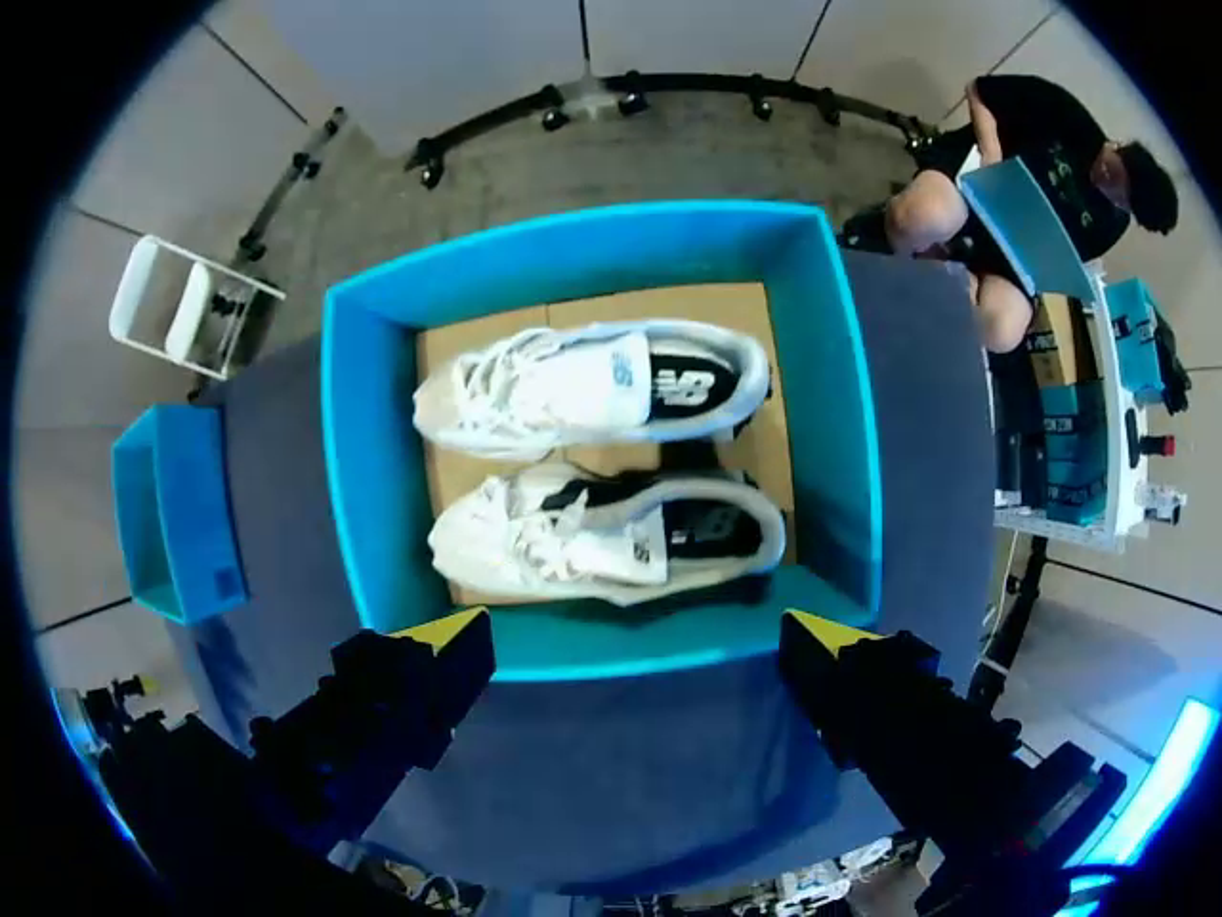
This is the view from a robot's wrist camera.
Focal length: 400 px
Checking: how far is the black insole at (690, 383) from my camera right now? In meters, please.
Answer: 0.274 meters.
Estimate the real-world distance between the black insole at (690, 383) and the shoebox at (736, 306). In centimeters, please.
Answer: 13.8 centimeters.
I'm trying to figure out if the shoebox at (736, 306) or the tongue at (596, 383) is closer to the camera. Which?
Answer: The tongue.
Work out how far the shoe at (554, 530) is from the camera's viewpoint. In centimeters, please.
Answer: 27.6 centimeters.
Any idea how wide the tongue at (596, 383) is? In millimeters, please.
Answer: 57 millimeters.
